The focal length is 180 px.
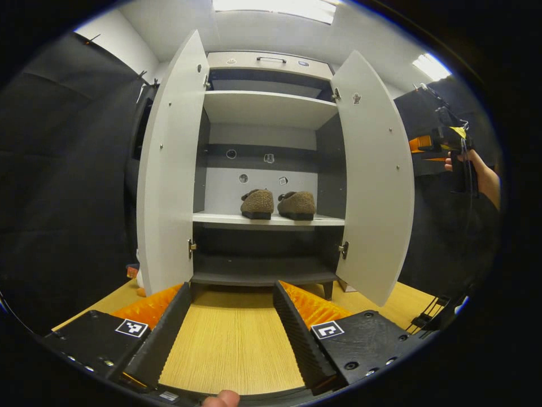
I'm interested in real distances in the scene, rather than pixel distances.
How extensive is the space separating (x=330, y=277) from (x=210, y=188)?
1.951ft

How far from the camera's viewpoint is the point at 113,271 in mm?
568

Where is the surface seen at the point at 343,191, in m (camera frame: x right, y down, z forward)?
(0.236, -0.042, 0.551)

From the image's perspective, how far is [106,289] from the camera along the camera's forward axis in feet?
1.626

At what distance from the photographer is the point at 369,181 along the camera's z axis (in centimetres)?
39.9

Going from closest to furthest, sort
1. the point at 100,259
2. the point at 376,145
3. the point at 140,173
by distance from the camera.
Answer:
the point at 140,173, the point at 376,145, the point at 100,259

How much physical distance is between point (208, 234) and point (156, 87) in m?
1.170

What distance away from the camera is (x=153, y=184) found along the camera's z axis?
220 millimetres

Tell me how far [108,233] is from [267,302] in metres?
0.781

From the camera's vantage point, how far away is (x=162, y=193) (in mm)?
255

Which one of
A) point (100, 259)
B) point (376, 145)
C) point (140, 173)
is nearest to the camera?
point (140, 173)

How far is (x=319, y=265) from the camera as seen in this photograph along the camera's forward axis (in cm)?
58.9

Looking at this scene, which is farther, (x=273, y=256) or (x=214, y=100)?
(x=273, y=256)

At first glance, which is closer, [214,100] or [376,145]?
[376,145]

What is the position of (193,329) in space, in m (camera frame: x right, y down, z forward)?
(-0.177, 0.366, 0.321)

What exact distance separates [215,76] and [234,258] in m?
0.808

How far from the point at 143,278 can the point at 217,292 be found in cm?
41.1

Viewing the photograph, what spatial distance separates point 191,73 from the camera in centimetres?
28.9

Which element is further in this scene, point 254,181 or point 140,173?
point 254,181

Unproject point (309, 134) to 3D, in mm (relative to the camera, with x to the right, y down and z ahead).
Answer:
(188, -353, 765)

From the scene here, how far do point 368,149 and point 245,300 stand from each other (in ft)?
2.018

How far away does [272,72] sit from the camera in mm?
514

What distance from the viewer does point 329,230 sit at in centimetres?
62.2
